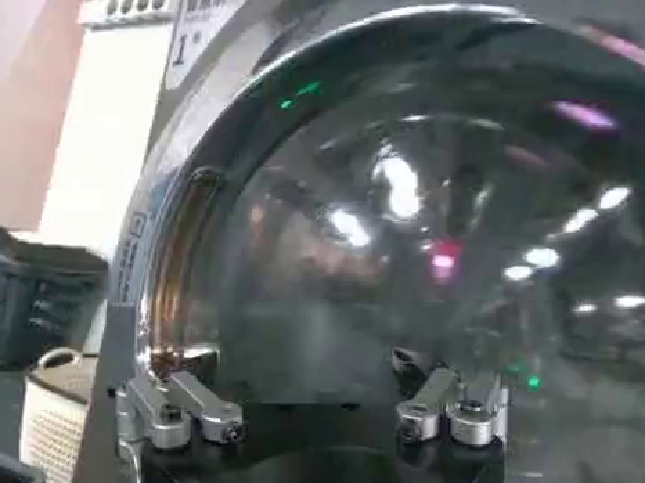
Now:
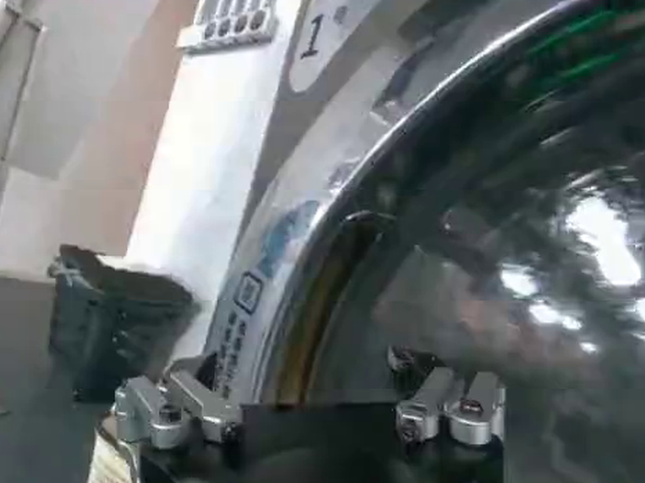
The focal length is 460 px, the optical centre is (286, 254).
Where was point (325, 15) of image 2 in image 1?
[188, 36]
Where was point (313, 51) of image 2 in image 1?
[181, 61]
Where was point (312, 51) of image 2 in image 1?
[180, 61]
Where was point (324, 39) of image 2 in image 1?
[187, 53]
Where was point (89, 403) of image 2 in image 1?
[14, 370]
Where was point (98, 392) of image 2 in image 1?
[22, 359]
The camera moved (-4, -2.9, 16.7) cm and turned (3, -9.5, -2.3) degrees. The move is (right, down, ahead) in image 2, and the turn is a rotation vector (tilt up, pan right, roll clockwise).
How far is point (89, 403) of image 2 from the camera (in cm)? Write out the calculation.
Same point in image 1: (14, 370)
Lens distortion: small
Without the rotation = (14, 370) rotated by (-3, 9.5, 2.3) degrees = (101, 377)
Parallax in y = 377 - 403 = -26 px
Pixels from centre = 377 - 254 = 123 px
Depth = (focal length * move down - pixels from centre * move ahead) / parallax = (460 * (-2.9) - 123 * 16.7) / (-26) = (-1334 - 2054.1) / (-26) = -3388.1 / (-26) = 130.3 cm
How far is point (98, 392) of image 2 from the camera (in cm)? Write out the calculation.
Same point in image 1: (22, 359)
Lens distortion: small
Without the rotation = (22, 359) rotated by (-3, 9.5, 2.3) degrees = (109, 367)
Parallax in y = 367 - 392 = -25 px
Pixels from centre = 367 - 254 = 113 px
Depth = (focal length * move down - pixels from centre * move ahead) / parallax = (460 * (-2.9) - 113 * 16.7) / (-25) = (-1334 - 1887.1) / (-25) = -3221.1 / (-25) = 128.8 cm
